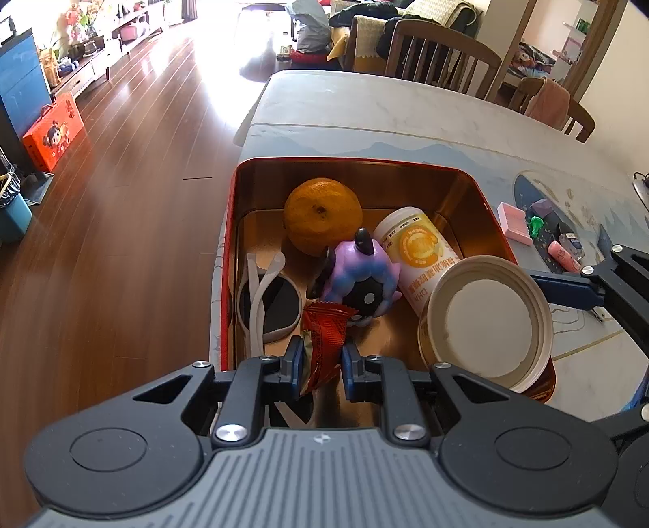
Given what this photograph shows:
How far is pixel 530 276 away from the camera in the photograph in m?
0.144

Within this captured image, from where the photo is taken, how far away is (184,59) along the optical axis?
2.054 m

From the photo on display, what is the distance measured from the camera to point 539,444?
1.64 inches

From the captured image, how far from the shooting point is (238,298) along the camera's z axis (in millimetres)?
176

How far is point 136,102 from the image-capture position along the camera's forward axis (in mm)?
1621

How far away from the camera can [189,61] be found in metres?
2.035

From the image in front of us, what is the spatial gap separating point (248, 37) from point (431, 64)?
7.739ft

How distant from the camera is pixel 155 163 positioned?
1313mm

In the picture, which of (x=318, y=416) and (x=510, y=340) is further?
(x=318, y=416)

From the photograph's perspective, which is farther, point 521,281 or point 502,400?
point 521,281

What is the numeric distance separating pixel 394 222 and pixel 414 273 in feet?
0.116

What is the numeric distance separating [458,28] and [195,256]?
208.5cm

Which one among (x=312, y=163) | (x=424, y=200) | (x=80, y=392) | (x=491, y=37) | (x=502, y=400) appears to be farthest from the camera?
(x=491, y=37)

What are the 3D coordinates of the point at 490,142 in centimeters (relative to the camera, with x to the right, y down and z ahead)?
(25.4, -19.3, 37.5)

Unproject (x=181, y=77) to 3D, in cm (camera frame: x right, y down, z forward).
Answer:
(-109.7, -152.1, 184.9)

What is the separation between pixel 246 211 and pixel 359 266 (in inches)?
4.06

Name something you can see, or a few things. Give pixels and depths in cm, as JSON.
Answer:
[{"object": "green peg", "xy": [535, 226], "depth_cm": 28.0}, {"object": "table", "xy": [365, 110], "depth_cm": 35.7}, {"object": "pink box", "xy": [514, 223], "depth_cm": 27.8}, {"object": "red tin", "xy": [458, 173], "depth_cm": 21.3}, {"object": "yellow-labelled bottle", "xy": [418, 252], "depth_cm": 18.2}, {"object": "red snack packet", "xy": [325, 337], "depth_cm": 14.4}]

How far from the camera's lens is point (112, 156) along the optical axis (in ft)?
4.308
